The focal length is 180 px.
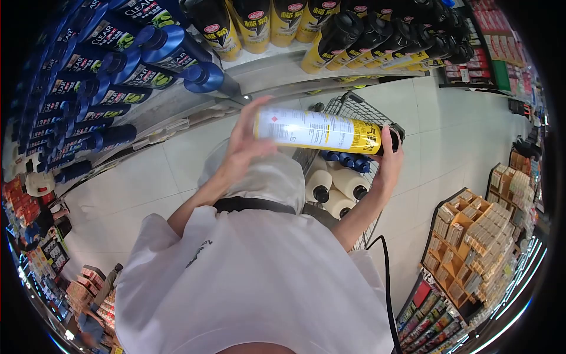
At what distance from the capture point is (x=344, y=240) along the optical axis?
396mm

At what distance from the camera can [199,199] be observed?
1.076ft

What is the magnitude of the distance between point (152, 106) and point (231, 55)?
0.323 m

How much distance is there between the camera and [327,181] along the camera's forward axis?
736mm

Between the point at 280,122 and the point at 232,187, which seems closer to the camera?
the point at 280,122

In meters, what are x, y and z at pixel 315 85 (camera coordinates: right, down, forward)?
(0.185, -0.482, 0.832)

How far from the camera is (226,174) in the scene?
306mm

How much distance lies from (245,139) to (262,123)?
4.7cm

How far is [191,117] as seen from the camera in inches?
32.16

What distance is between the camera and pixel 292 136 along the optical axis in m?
0.278

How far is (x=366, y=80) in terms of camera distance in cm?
79.5

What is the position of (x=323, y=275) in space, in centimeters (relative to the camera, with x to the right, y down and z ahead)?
(6.5, 14.0, 23.2)

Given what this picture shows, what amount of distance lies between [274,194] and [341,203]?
0.457 meters

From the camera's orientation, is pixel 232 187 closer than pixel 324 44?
No

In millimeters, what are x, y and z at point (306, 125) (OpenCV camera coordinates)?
(42, -83, 274)

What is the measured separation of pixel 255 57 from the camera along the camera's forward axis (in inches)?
15.76

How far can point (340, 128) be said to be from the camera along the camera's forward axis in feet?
0.926

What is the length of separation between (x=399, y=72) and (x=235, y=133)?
0.625 m

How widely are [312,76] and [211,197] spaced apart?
1.441 feet

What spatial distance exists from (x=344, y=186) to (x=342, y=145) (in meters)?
0.500
